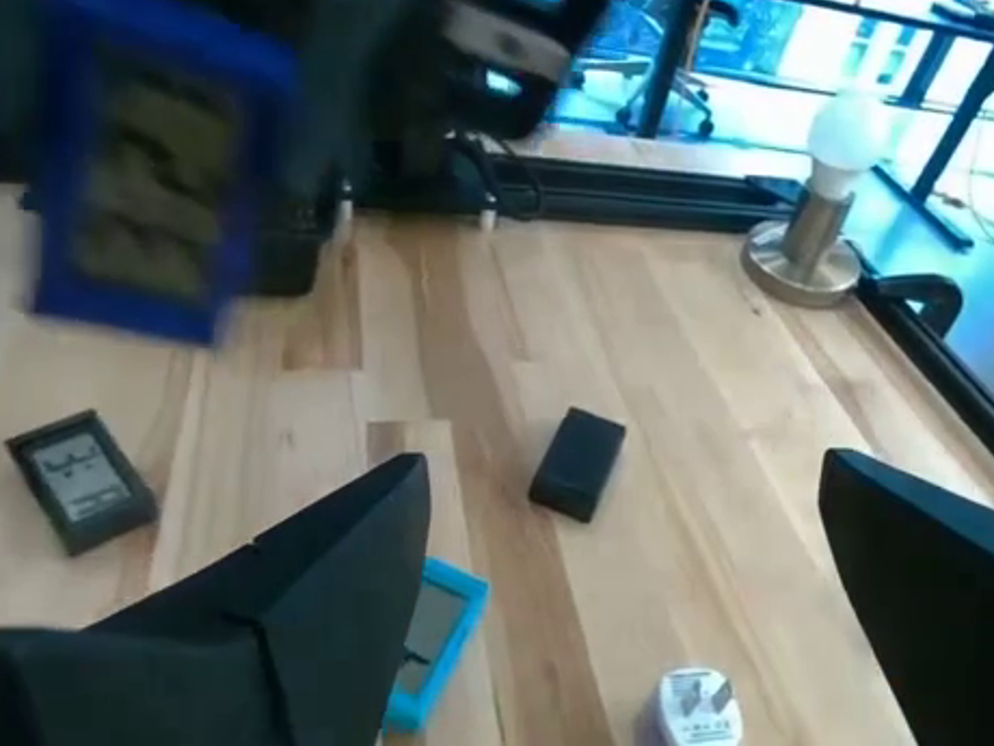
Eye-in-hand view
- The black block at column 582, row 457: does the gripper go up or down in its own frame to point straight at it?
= down
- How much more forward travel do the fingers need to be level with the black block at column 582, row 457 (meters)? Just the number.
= 0.231
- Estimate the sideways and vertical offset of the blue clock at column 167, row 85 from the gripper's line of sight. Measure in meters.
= 0.077 left, then 0.057 up
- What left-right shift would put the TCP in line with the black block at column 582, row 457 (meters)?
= 0.007 left
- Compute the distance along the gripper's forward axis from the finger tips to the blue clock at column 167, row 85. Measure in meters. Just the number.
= 0.026
